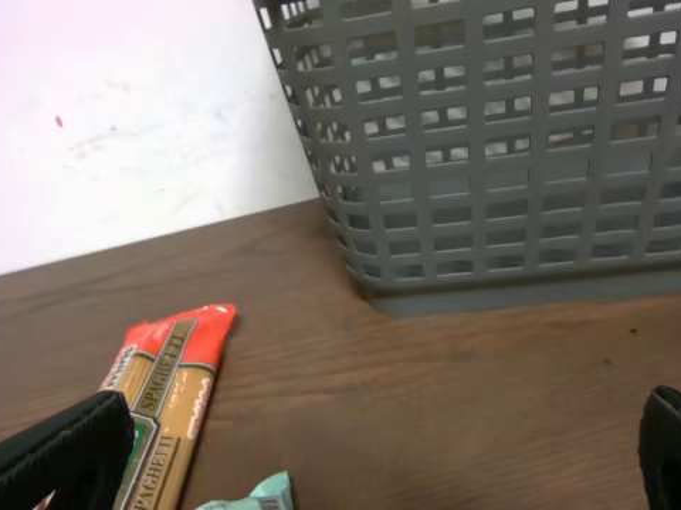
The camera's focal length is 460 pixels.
Could you tell me how far apart the spot at (388, 123) and the spot at (563, 326) really are? Roughly is fine. Tell me briefly.
Straight line: 20 centimetres.
Please report the distance between the lens and the spot at (274, 131). Roughly is fine. Tell me briefly.
Close to 58 centimetres.
In terms of depth, which comes first from the camera: the spot at (598, 445) or the spot at (67, 132)? Answer in a sentence.
The closer one is the spot at (598, 445).
Tell me the depth offset from the spot at (101, 417) to the spot at (563, 326). Roughly is fine. Tell me briefly.
25 centimetres, approximately.
From the spot at (598, 445), how far is the spot at (101, 417)? Roughly is fine. Answer in a sentence.
They're about 27 centimetres apart.
